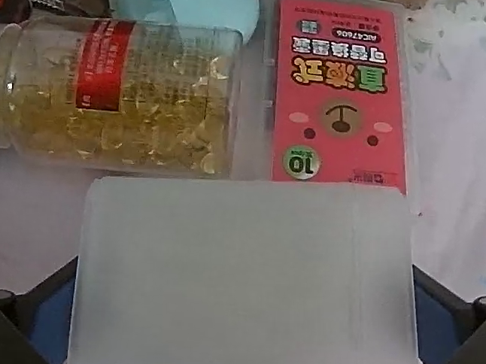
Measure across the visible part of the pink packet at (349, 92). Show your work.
Physical size ≈ 4.5 cm
Edges: (274, 91), (401, 94)
Apparent size = √((401 - 274)² + (94 - 91)²) = 127 px
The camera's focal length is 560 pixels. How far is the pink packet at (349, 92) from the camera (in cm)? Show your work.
Depth = focal length · physical size / apparent size = 560 · 4.5 / 127 = 19.8 cm
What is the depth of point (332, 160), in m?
0.18
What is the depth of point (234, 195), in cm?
12.6
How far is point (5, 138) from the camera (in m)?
0.15
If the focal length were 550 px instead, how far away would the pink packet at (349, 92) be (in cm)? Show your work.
Depth = focal length · physical size / apparent size = 550 · 4.5 / 127 = 19.5 cm
